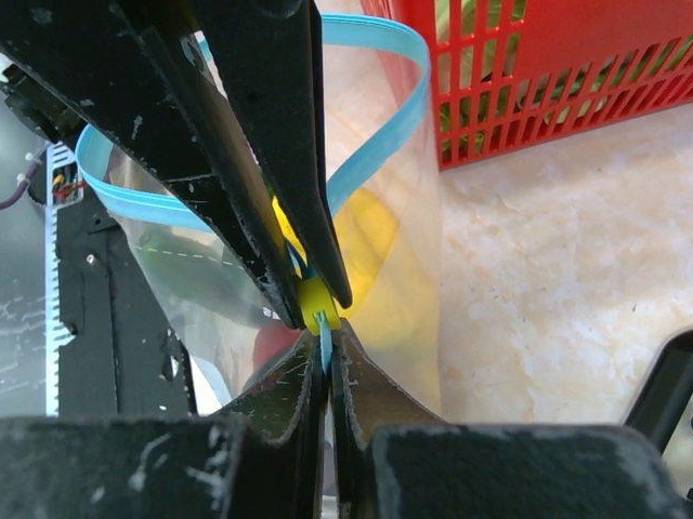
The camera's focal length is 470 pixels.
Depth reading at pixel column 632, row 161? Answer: 41.7 centimeters.
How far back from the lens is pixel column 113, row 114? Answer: 7.1 centimeters.
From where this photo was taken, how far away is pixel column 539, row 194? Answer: 41.8 centimeters.
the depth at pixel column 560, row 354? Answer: 36.1 centimeters.
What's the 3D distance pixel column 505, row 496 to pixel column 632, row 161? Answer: 47.0 centimeters.
